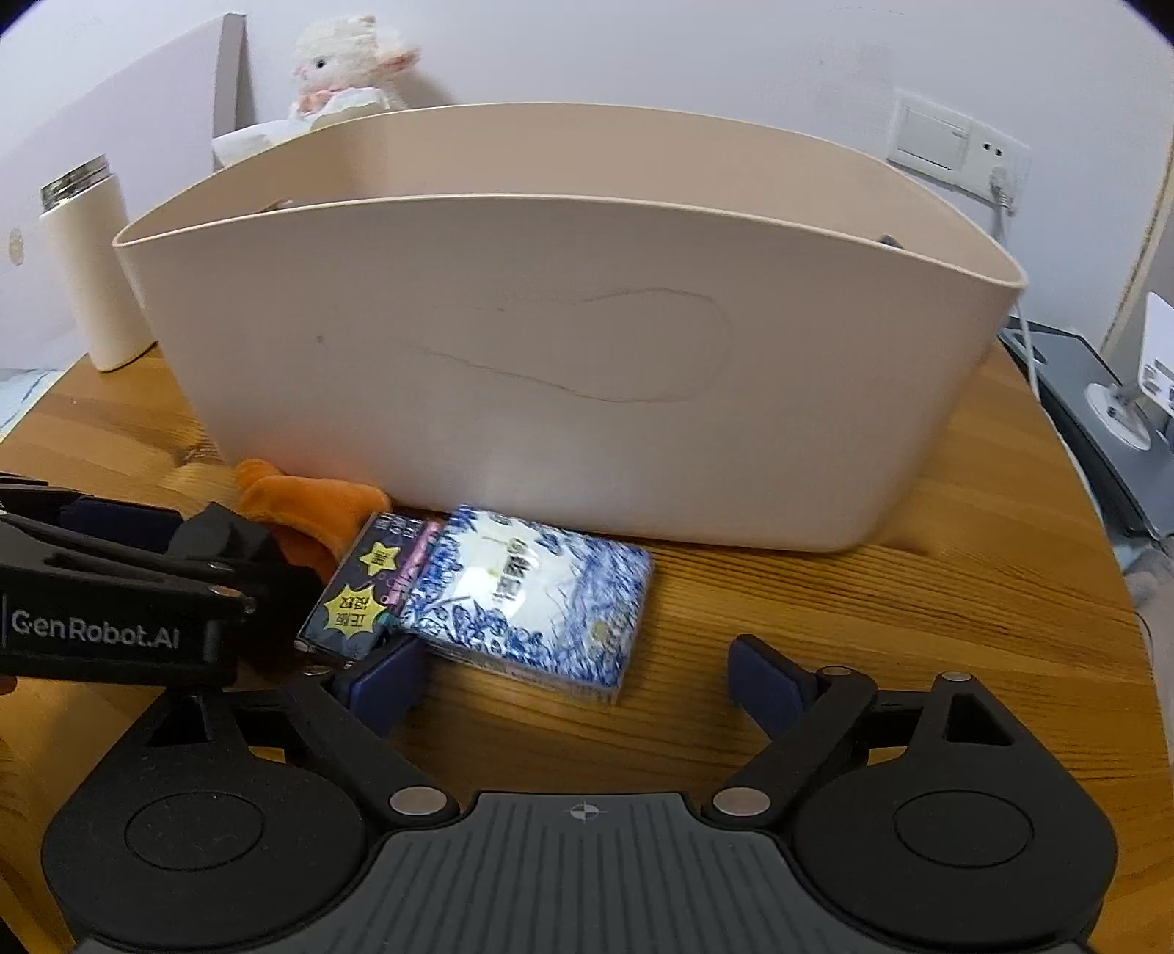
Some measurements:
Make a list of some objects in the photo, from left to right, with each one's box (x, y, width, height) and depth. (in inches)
1. beige plastic bin: [116, 103, 909, 447]; 4.5 in
2. orange plush toy: [235, 459, 156, 124]; 6.3 in
3. black box with stars: [299, 513, 144, 147]; 5.7 in
4. blue and white box: [400, 506, 252, 196]; 5.9 in
5. white wall socket: [887, 91, 143, 117]; 15.1 in

